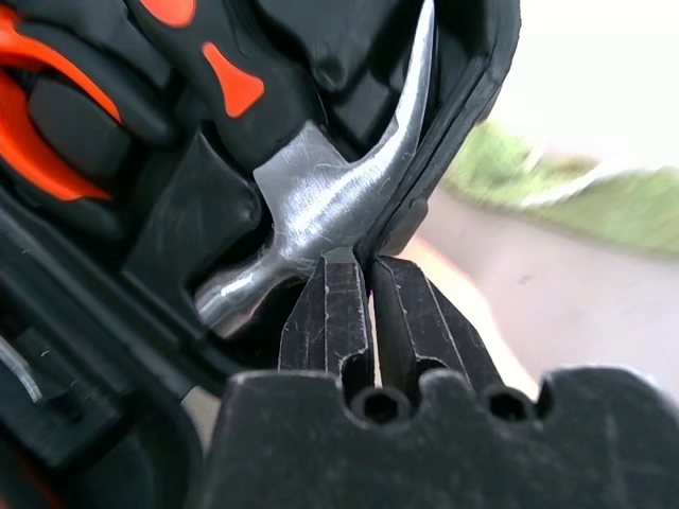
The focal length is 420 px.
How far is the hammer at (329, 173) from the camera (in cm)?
12.7
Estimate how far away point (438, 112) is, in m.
0.112
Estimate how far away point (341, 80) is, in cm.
11.8
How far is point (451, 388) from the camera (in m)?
0.061
